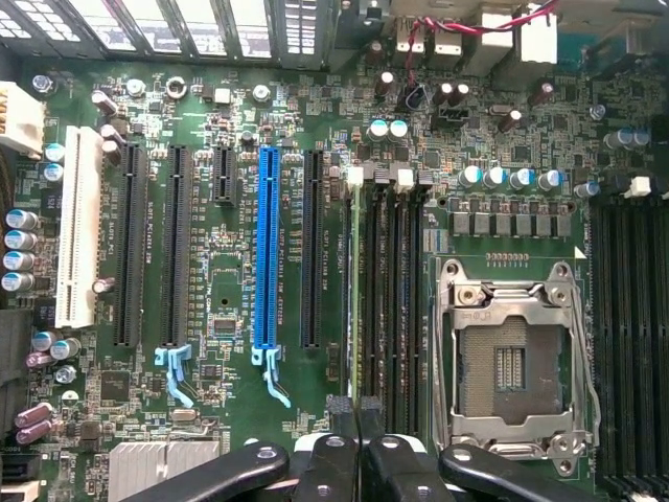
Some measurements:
* **the CPU socket near <512, 361> camera distance:** 196 millimeters
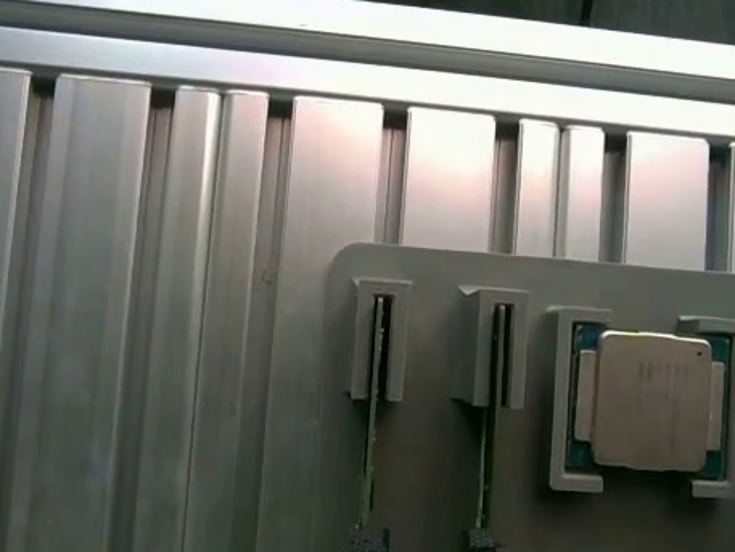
* **the ram near <488, 416> camera distance:** 186 millimeters
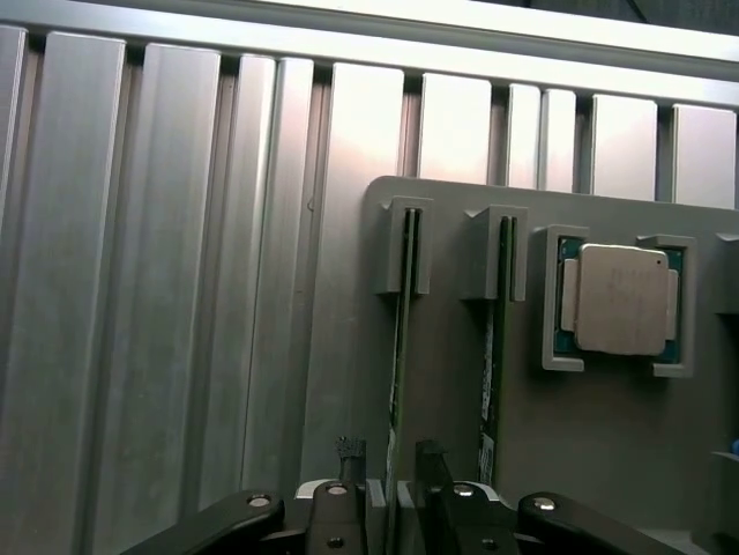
* **the spot at <557, 430> camera distance:** 187 millimeters
